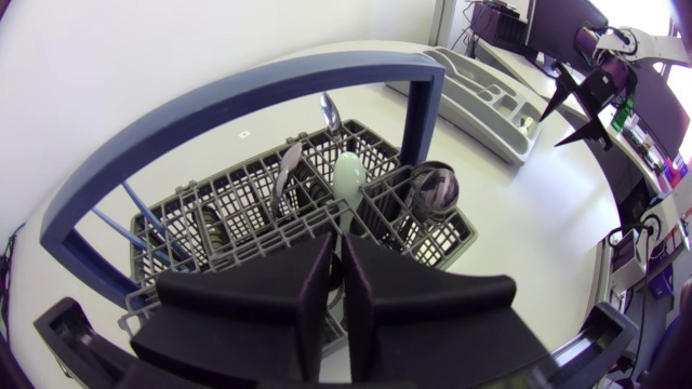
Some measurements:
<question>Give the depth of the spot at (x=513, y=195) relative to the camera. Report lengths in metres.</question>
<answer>It's roughly 0.31 metres from the lens.</answer>
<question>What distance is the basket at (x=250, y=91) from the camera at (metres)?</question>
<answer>0.07 metres from the camera.</answer>
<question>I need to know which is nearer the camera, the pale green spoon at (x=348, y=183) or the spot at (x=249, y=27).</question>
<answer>I'd say the pale green spoon at (x=348, y=183).</answer>
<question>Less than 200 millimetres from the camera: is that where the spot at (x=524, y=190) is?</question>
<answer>No.</answer>
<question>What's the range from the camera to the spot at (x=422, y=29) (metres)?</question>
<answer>I'd say 1.03 metres.</answer>
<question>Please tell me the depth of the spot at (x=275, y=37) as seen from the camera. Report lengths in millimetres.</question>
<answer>Its depth is about 598 millimetres.</answer>
